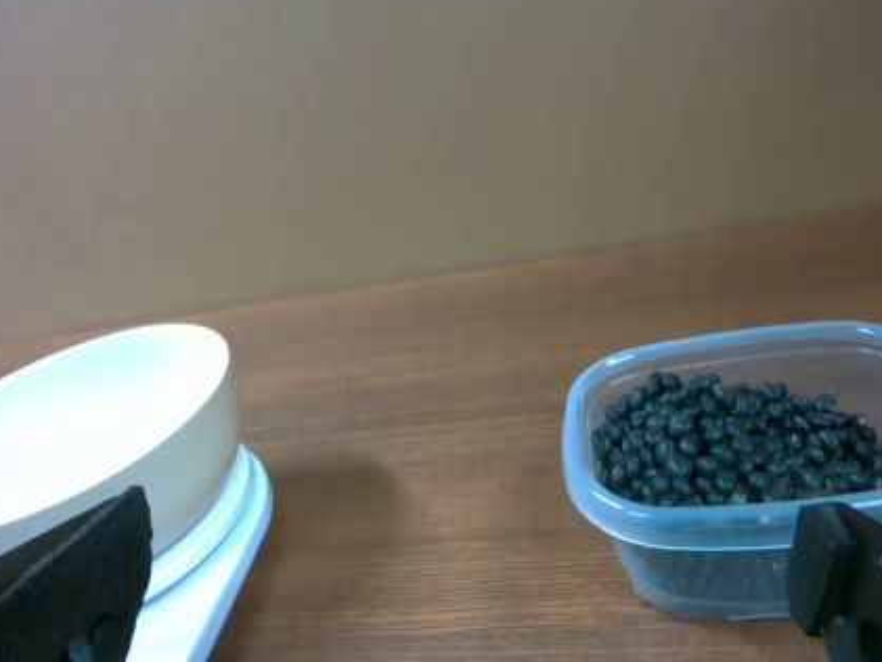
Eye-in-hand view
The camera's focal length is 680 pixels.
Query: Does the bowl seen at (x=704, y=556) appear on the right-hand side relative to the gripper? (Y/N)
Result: Y
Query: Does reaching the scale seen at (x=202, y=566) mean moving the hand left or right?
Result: Left for the scale seen at (x=202, y=566).
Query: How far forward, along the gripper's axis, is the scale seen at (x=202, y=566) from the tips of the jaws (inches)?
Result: Something like 6.5 in.
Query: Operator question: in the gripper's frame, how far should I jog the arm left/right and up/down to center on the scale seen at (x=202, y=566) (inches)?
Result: It's 5.3 in left and 7.4 in down in the gripper's frame.
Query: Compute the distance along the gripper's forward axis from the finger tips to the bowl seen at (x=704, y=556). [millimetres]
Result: 110 mm from the fingertips.
